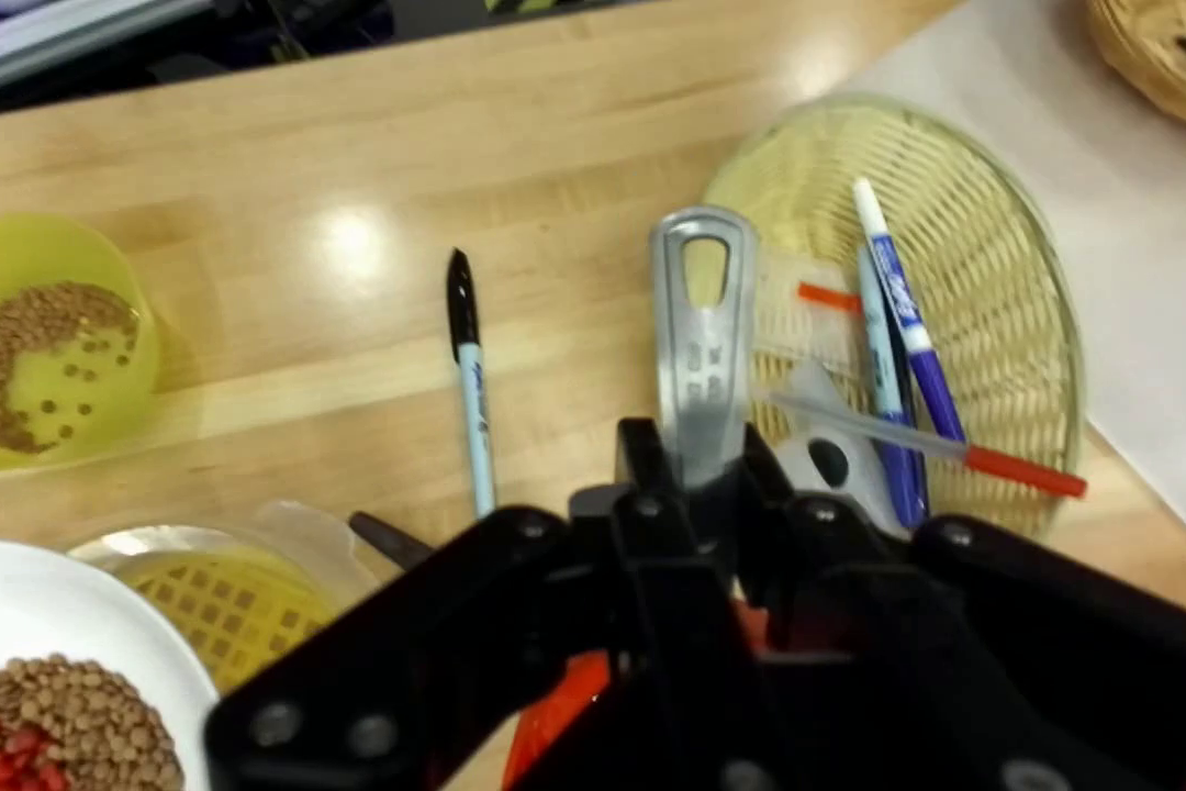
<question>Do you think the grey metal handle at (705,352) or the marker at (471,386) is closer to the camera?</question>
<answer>Of the grey metal handle at (705,352) and the marker at (471,386), the lower depth value goes to the grey metal handle.</answer>
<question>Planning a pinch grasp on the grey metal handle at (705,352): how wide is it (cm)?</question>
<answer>The grey metal handle at (705,352) is approximately 1.8 centimetres in width.</answer>
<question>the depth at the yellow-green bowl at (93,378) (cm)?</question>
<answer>From the lens, the yellow-green bowl at (93,378) is about 37.9 centimetres away.</answer>
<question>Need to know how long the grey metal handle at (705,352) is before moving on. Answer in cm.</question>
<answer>The longest measurement of the grey metal handle at (705,352) is around 5.2 centimetres.</answer>
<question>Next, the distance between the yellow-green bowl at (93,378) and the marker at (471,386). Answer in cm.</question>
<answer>Between the yellow-green bowl at (93,378) and the marker at (471,386), the distance is 17.8 centimetres.</answer>
